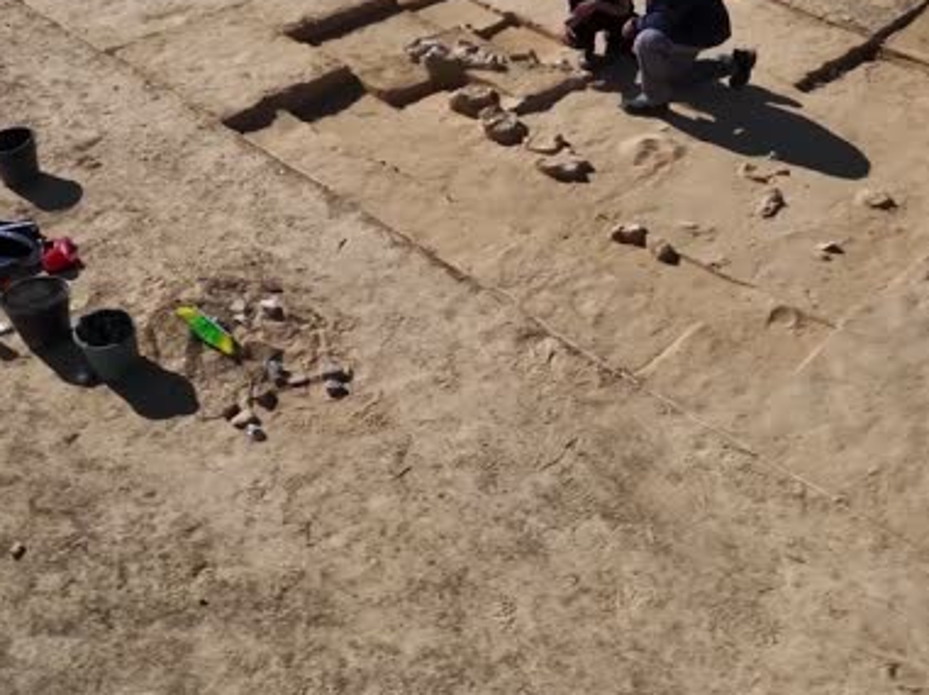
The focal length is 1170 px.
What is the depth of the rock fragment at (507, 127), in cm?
720.3
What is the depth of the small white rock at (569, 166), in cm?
689.5
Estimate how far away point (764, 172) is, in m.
6.908
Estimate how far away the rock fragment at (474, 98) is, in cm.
747.7
